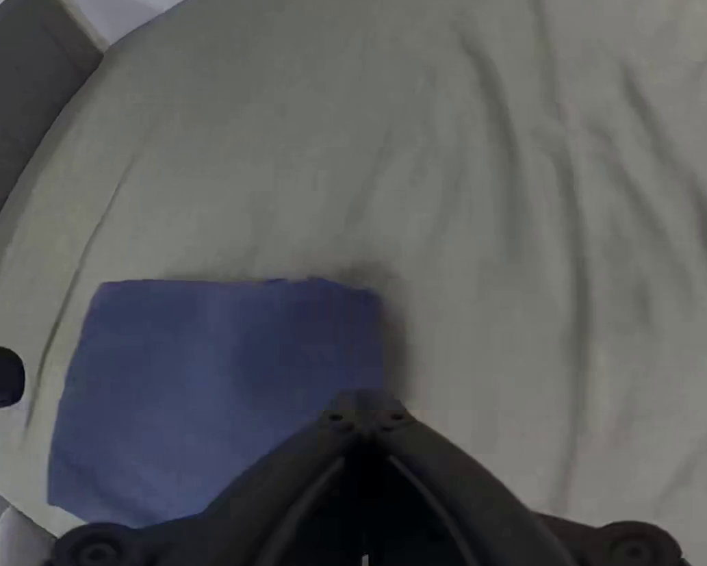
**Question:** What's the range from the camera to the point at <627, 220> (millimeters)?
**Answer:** 199 mm

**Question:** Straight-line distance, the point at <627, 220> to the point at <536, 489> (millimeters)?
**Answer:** 164 mm

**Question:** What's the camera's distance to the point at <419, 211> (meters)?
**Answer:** 0.254 m

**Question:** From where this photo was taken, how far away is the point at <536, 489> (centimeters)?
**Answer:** 16.3 cm

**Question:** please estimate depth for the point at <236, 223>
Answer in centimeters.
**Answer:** 30.8 cm

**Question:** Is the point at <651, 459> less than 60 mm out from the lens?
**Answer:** no

